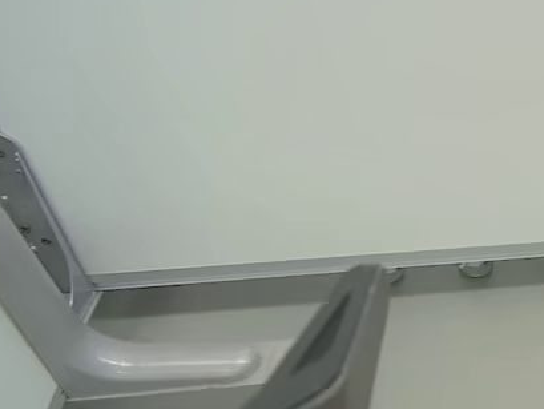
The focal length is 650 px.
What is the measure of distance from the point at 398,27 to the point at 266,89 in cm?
11.9

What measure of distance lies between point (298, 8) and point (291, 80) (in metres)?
0.059

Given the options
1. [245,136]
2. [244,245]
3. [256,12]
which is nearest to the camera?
[256,12]

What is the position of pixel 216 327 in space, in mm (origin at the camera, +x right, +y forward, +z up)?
(-55, 731, -128)

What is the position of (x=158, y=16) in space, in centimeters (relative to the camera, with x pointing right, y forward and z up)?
(-7.7, 53.8, 13.7)

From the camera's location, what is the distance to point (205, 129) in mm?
591

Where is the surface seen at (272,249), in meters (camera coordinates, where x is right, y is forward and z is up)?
(0.002, 0.663, -0.043)

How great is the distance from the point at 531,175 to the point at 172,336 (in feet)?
1.328

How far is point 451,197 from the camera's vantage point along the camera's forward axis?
600 millimetres

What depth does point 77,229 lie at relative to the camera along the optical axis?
670 millimetres

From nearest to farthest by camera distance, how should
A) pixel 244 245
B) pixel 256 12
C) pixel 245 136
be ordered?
pixel 256 12 < pixel 245 136 < pixel 244 245

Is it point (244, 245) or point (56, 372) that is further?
point (244, 245)

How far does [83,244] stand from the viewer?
681 mm

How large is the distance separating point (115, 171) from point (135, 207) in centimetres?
3.8

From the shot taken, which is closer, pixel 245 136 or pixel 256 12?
pixel 256 12

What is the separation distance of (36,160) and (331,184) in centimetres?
24.0

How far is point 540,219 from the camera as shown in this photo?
0.602m

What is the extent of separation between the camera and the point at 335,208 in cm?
62.4

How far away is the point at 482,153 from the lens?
1.863ft

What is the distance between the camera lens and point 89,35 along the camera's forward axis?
1.821 ft

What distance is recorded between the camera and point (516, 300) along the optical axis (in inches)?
26.28

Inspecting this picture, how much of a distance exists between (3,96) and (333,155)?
25.3cm
